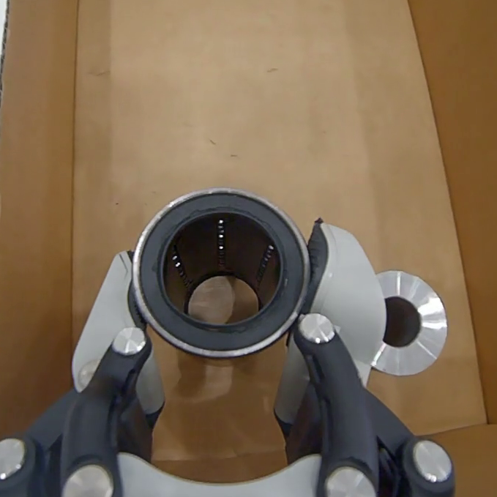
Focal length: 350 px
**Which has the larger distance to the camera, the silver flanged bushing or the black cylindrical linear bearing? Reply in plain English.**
The silver flanged bushing is the farther one.

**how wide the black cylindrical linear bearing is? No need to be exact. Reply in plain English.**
5 centimeters wide.

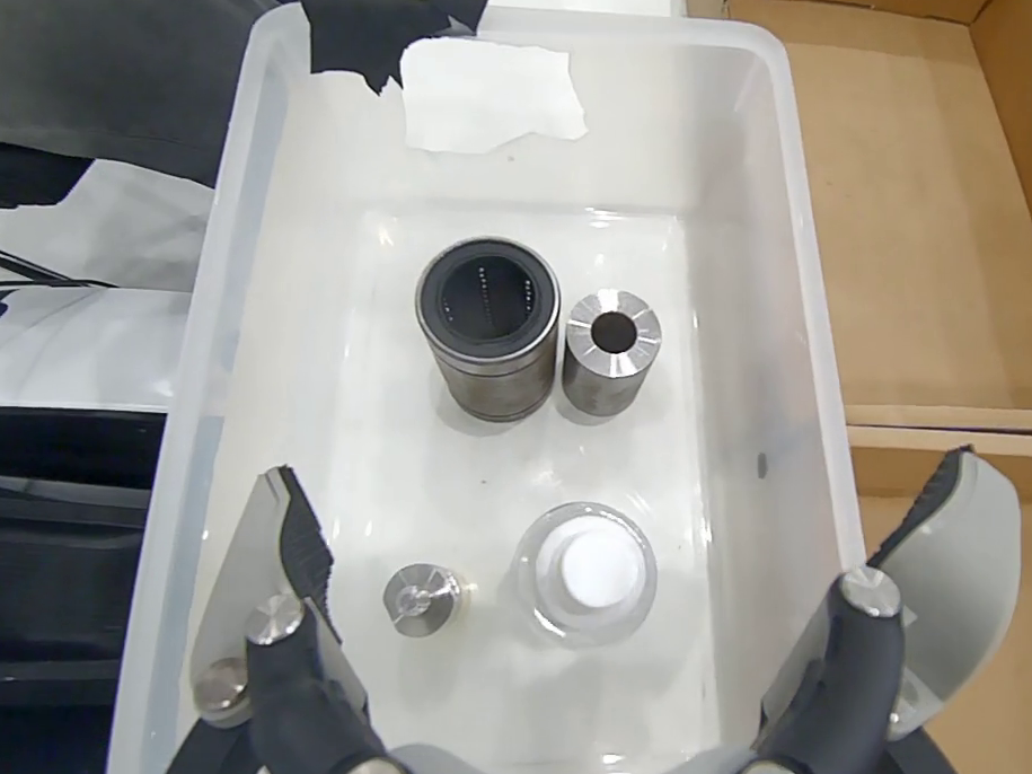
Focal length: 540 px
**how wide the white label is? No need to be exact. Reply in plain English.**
4 centimeters wide.

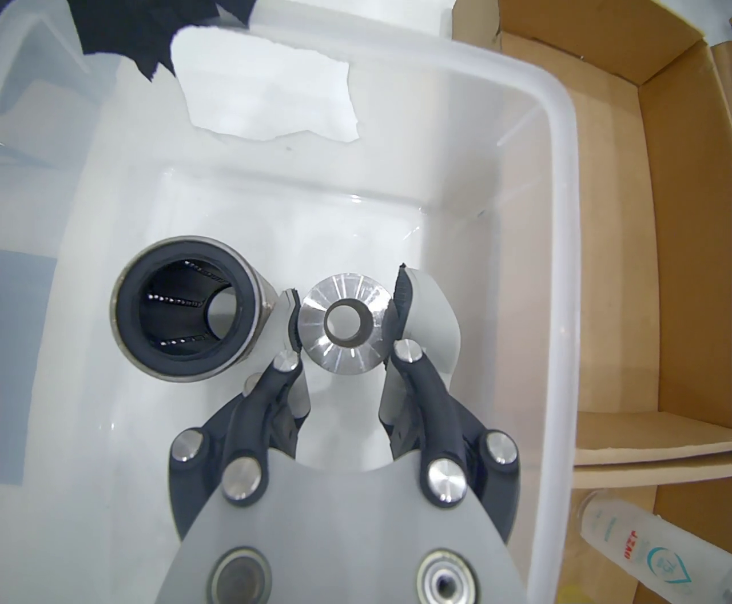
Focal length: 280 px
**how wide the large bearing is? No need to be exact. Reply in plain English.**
5 centimeters wide.

